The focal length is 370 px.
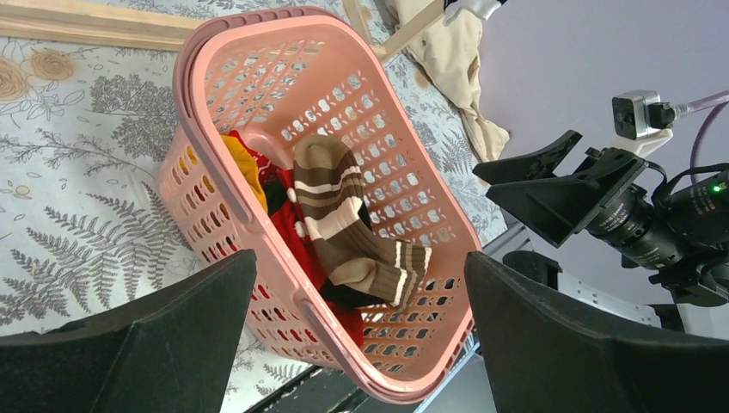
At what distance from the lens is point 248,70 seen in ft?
0.953

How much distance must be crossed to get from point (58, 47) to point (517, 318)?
420 mm

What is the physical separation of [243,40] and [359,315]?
269 mm

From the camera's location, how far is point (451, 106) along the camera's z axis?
778 mm

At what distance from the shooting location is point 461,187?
2.336ft

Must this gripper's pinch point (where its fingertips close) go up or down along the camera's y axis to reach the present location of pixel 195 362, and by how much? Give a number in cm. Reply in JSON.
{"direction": "down", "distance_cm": 2.2}

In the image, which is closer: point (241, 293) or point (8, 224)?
point (241, 293)

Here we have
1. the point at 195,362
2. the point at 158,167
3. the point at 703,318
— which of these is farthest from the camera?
the point at 703,318

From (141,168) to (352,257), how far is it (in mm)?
214

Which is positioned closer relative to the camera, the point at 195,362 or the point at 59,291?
the point at 195,362

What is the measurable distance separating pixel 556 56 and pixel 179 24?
690 millimetres

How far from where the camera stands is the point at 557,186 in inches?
12.97

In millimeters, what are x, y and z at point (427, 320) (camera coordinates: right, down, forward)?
(56, 100, 336)

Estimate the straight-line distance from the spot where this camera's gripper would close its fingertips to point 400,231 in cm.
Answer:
26.0

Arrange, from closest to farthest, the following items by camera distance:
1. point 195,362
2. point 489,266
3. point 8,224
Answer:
1. point 195,362
2. point 489,266
3. point 8,224

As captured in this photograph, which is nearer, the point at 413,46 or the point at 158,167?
the point at 158,167

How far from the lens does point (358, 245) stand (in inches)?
12.77

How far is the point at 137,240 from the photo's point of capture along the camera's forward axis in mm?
323

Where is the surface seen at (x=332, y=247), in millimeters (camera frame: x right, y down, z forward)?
(-30, 32, 322)

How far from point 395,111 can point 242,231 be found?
19.1 centimetres

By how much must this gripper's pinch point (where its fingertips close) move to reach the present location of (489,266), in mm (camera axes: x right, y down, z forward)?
(43, 0, -26)

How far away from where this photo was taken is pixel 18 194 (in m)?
0.278

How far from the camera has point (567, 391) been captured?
0.247 ft

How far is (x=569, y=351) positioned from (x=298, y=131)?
38.0 cm

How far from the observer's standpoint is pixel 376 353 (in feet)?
1.063

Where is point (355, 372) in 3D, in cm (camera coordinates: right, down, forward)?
(-0.7, 10.3, 23.4)

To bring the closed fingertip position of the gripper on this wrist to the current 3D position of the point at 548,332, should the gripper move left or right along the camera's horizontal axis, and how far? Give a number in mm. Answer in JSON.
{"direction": "right", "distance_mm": 44}
